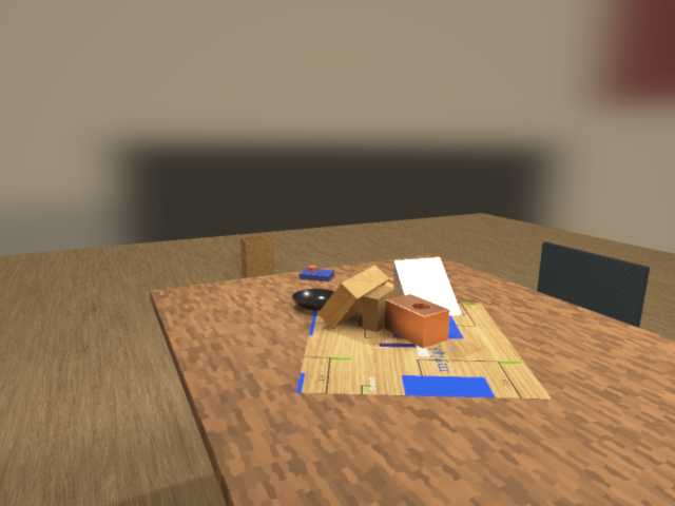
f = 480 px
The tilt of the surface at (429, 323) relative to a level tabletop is 90°.
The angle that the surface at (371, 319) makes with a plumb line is 0°.
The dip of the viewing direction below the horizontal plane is 14°.
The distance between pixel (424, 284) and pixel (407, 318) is 0.199 m.
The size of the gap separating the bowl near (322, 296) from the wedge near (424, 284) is 0.133 m.
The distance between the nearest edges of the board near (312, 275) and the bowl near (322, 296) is 0.137 m.
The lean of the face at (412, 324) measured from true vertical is 0°.
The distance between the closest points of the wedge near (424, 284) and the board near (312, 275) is 0.222 m.
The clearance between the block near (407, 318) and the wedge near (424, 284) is 0.018 m.
